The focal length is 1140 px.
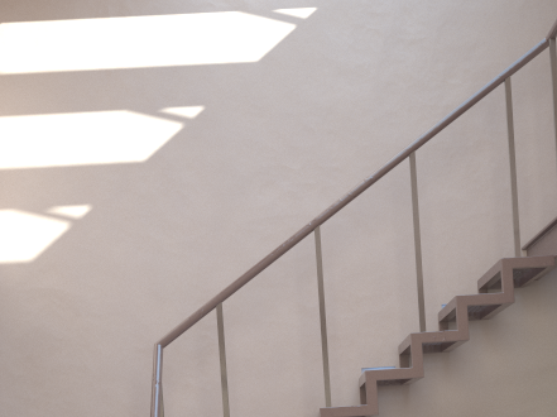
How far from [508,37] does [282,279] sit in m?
2.02

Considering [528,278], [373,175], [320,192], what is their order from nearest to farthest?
1. [373,175]
2. [528,278]
3. [320,192]

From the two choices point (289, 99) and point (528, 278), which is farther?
point (289, 99)

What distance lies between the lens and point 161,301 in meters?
7.06

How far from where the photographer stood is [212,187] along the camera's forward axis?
7.18m

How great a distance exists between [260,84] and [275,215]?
2.60 ft

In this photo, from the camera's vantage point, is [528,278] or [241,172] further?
[241,172]

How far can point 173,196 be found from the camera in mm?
7179

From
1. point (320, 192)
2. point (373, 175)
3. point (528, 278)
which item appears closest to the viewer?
point (373, 175)

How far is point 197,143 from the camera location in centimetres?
724

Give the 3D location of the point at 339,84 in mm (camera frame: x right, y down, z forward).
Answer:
(376, -726, 7278)

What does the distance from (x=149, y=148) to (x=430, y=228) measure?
176 centimetres

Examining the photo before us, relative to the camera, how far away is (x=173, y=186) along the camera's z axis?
7.19 metres

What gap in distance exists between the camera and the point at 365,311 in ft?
23.0

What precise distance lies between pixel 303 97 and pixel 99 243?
152 cm

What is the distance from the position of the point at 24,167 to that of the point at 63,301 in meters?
0.83

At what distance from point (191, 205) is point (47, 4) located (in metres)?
1.46

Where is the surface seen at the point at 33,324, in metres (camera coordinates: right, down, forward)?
(-1.48, 0.70, 7.06)

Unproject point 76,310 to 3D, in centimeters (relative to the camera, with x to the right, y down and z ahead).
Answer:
(-122, 62, 706)

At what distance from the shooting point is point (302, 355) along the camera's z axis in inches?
274

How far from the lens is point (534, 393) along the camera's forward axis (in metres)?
6.88

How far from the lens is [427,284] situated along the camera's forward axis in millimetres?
7029

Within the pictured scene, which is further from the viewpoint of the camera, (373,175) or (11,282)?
(11,282)
